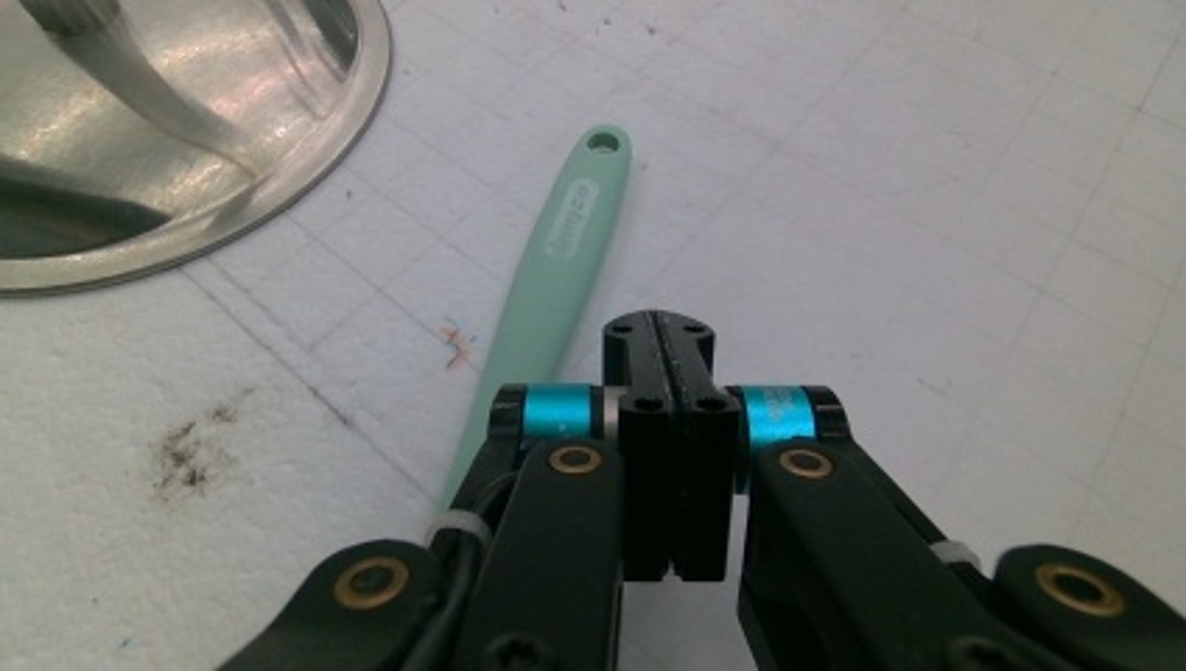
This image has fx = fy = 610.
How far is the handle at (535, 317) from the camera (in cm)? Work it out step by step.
True size ≈ 1.7 cm
Opposite edges: (504, 304), (571, 332)
Size in pixels = √((571 − 504)² + (332 − 304)²) = 73 px
Distance = focal length × true size / size in pixels = 610 × 1.7 / 73 = 14.2 cm
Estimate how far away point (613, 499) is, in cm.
6.2
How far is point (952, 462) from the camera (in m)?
0.121
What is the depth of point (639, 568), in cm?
7.6
